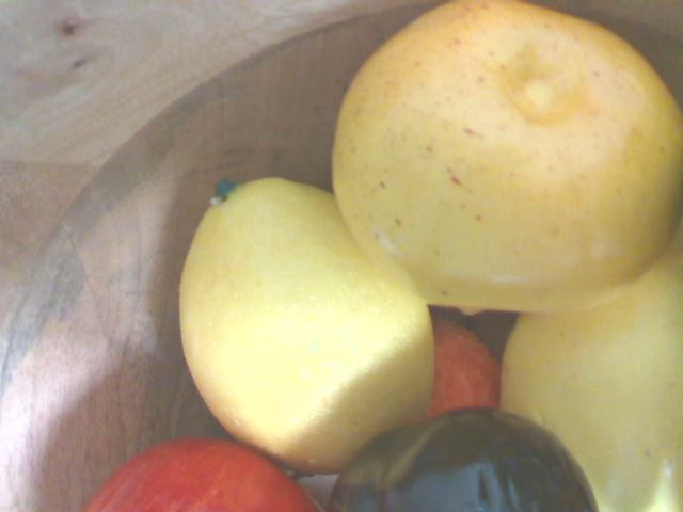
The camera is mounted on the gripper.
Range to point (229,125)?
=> 17cm
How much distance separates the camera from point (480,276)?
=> 14cm
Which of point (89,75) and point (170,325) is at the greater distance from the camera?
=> point (170,325)
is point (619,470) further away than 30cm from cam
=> no
